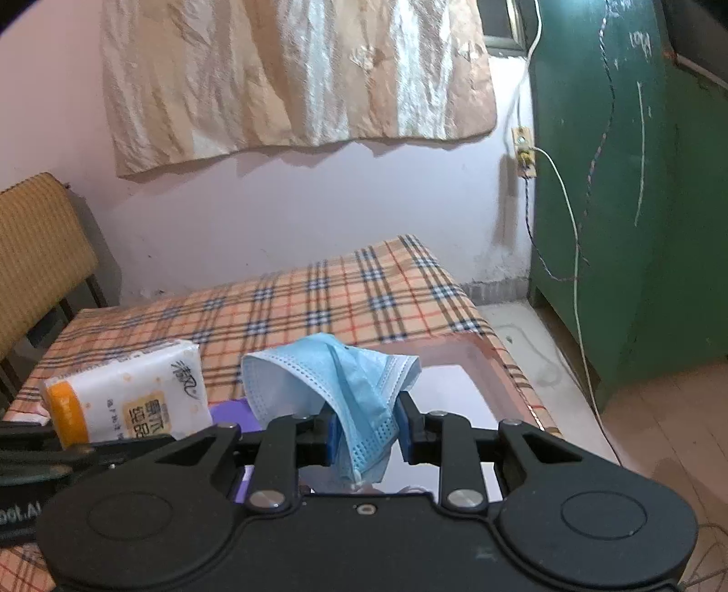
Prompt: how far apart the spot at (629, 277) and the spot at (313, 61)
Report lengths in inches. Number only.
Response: 38.7

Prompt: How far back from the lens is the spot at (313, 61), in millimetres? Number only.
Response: 754

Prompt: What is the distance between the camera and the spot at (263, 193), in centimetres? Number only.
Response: 101.7

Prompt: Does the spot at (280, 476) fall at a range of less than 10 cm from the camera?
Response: yes

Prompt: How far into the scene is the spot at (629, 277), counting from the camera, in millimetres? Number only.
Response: 576

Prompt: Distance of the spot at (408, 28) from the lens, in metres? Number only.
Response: 0.720

